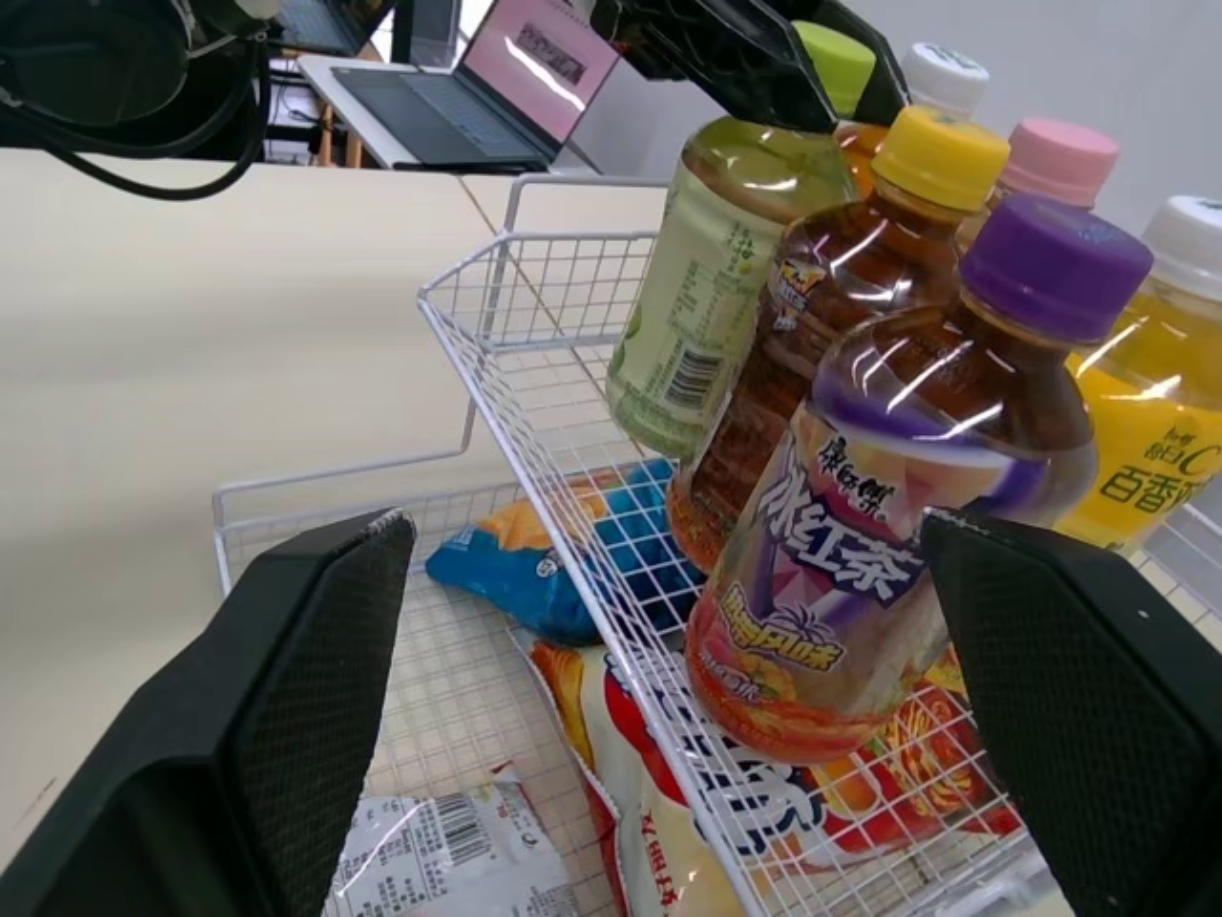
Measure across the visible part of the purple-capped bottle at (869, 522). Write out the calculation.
Real span ≈ 15.2 cm
Opposite edges: (707, 708), (1122, 233)
Apparent span = √((1122 - 707)² + (708 - 233)²) = 631 px
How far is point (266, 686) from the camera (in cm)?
6.2
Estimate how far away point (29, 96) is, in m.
0.232
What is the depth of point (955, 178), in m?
0.180
